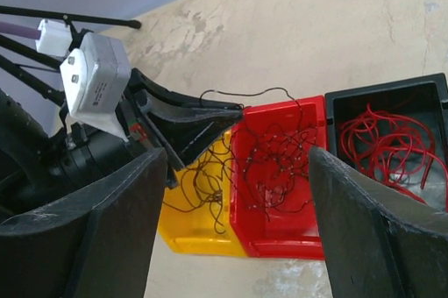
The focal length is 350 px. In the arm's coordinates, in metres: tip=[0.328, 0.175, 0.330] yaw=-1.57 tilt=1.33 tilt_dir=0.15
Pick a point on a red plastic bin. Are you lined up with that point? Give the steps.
Red plastic bin: pixel (271, 230)
Where the gripper would land, going straight down: (379, 223)
Offset right in the image: about -0.134 m
Offset up in the image: about -0.002 m
Image right, in the arm's axes = (cos(yaw), sin(yaw)) = (cos(-1.57), sin(-1.57)) = (0.001, -1.000)
Image up, in the arm's axes = (-sin(yaw), cos(yaw)) = (1.000, 0.001)
Move = offset right * image right + offset up * image up = -0.134 * (0.001, -1.000) + (-0.002) * (1.000, 0.001) = (-0.002, 0.134) m
New position = tip + move = (0.328, 0.175) + (-0.002, 0.134) = (0.326, 0.309) m
Length of the move = sqrt((-0.002)^2 + 0.134^2) = 0.134 m
Lined up (within 0.02 m)? 0.134 >= 0.02, so no
